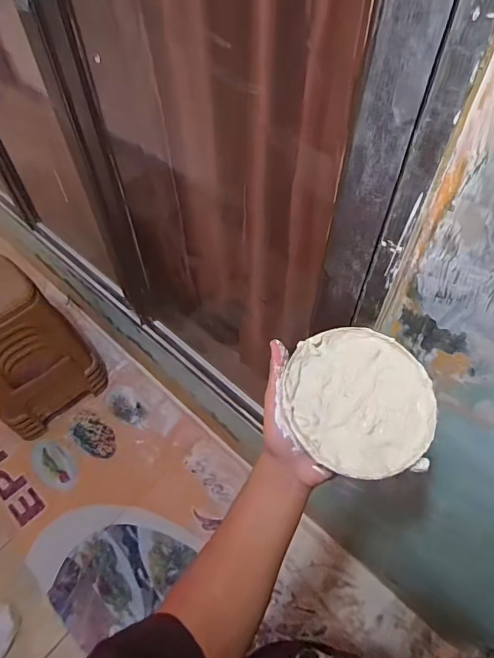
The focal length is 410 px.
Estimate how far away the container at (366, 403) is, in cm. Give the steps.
Edges: (275, 407), (437, 407)
Physical span ≈ 16.3 cm
Apparent span = 437 − 275 = 162 px
Distance from the camera = focal length × physical span / apparent span = 410 × 16.3 / 162 = 41.3 cm
